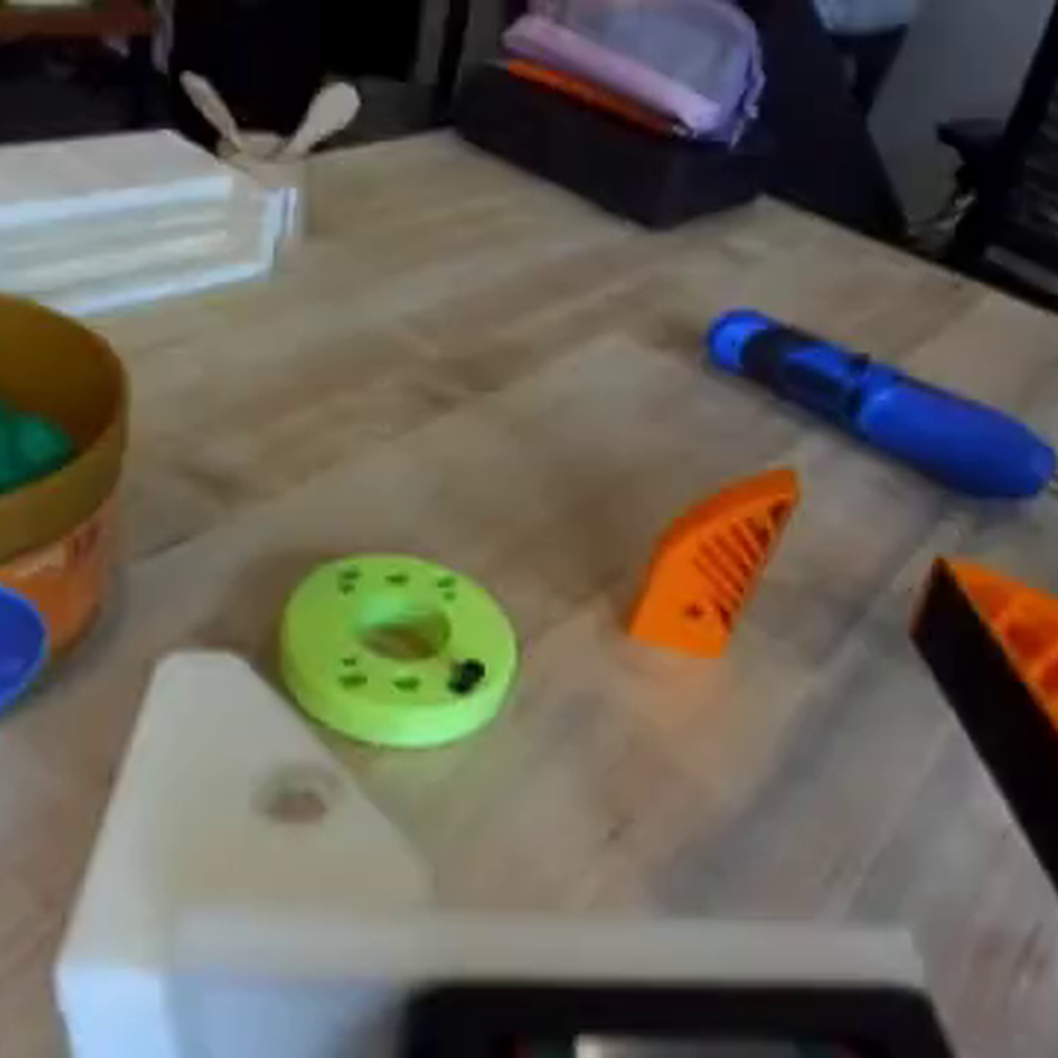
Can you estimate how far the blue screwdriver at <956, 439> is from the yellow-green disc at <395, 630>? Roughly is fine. 35 cm
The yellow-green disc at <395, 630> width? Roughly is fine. 9 cm
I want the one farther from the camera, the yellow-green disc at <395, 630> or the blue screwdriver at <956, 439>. The blue screwdriver
